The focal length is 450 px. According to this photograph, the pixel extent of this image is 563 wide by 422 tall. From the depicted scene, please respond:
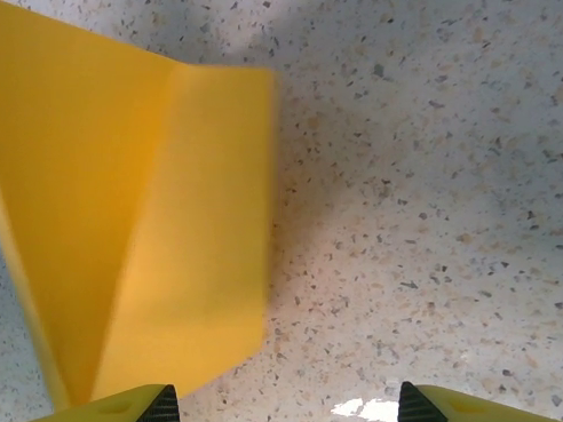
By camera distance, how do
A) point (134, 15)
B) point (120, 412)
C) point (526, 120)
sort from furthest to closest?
1. point (134, 15)
2. point (526, 120)
3. point (120, 412)

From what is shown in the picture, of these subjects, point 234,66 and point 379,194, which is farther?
point 234,66

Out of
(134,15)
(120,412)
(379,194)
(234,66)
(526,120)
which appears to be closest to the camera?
(120,412)

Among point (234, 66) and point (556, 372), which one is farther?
point (234, 66)

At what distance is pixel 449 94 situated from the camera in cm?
13.3

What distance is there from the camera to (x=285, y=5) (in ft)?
0.515

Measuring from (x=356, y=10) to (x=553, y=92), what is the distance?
0.207 ft

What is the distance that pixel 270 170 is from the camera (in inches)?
6.50

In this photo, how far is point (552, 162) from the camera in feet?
0.399

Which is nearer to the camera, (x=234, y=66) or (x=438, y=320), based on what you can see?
(x=438, y=320)

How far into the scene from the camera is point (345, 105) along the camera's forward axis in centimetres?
14.9

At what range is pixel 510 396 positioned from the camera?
13.0 centimetres

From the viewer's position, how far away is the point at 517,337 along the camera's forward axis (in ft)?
0.422

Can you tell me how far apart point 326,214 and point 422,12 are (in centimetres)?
6.8

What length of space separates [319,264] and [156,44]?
0.368 feet

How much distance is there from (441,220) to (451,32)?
54 mm

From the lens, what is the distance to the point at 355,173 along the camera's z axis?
0.149 m

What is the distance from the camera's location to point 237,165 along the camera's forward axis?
0.525 feet

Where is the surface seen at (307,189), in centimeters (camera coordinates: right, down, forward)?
(0.9, -0.7, 15.9)

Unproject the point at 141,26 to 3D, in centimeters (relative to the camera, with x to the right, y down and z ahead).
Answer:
(-5.8, -7.6, 19.0)

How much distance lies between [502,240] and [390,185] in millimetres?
37

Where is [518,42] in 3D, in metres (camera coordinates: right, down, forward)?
(0.064, -0.046, 0.124)
